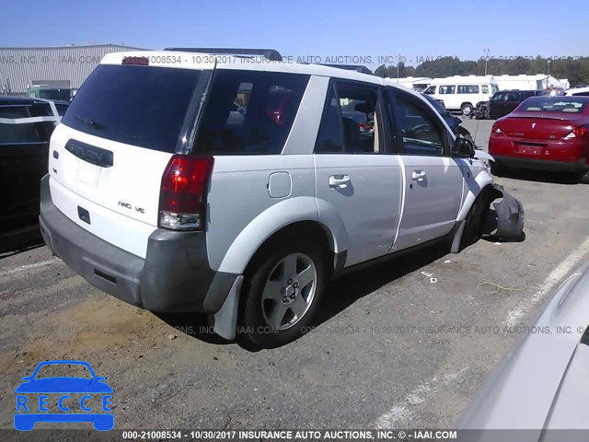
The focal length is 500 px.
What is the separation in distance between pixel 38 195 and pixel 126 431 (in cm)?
331

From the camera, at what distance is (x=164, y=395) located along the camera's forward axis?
9.48 feet

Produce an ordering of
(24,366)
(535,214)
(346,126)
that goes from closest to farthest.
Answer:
(24,366), (346,126), (535,214)

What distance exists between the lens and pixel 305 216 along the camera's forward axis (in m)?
3.22

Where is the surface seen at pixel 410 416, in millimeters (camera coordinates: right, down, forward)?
(645, 1084, 2791)

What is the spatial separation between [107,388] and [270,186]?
59.9 inches

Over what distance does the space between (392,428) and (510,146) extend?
8.13m

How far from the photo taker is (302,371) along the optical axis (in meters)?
3.17

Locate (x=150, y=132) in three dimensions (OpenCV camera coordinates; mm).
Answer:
(-834, -514, 2916)

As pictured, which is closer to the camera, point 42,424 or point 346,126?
point 42,424

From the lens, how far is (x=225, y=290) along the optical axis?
294 cm

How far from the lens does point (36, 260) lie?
4.93 m

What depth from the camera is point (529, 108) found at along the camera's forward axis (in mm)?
10219

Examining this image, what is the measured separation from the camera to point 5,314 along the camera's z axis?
12.4 ft

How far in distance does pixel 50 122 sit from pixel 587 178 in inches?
369

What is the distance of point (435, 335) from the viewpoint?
3.70m

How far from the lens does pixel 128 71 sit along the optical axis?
10.8ft

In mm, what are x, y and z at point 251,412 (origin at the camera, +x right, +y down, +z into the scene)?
(-236, 1052, 2773)

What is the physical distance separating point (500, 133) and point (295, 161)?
25.6ft

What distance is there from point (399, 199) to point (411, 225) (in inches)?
14.9

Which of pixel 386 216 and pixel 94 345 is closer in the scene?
pixel 94 345

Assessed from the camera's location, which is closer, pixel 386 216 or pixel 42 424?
pixel 42 424

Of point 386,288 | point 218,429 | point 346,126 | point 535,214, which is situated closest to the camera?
point 218,429
